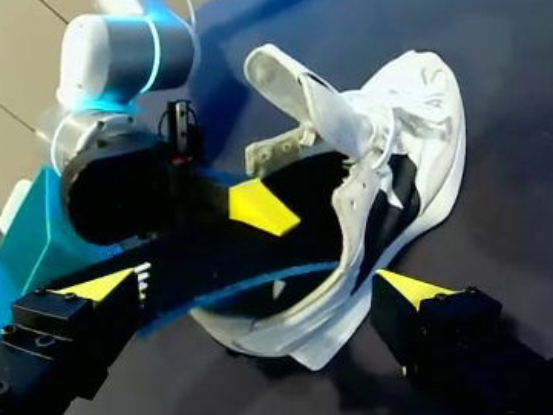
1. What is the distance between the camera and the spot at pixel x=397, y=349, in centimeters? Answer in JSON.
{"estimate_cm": 9}
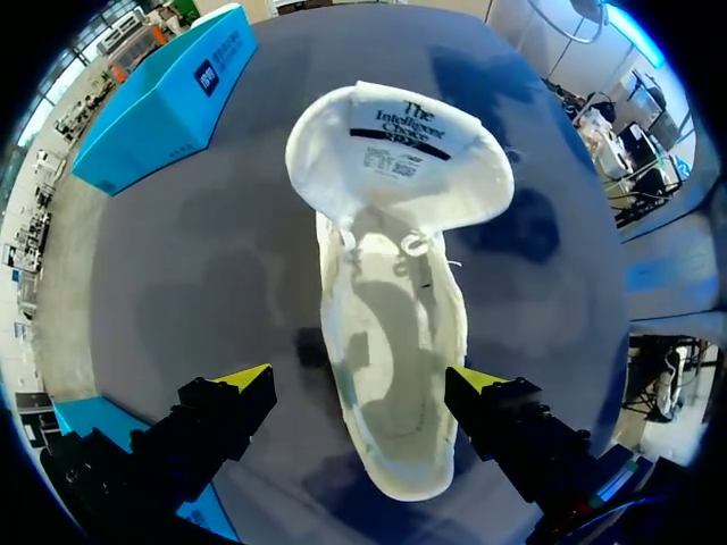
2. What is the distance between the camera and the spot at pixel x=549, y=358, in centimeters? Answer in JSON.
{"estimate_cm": 20}
